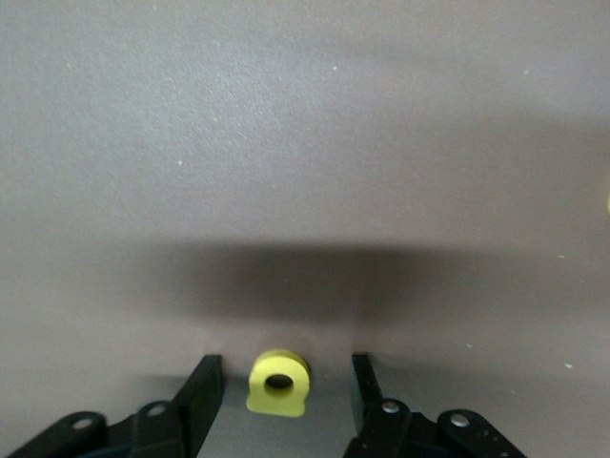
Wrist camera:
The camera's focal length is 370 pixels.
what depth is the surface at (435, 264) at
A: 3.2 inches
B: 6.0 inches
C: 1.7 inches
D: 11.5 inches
B
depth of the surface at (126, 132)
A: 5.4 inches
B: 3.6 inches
A
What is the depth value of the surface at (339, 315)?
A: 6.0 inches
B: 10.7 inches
A
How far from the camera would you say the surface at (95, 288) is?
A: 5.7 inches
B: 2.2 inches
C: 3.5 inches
A
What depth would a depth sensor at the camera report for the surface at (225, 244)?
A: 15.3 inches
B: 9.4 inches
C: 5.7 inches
C
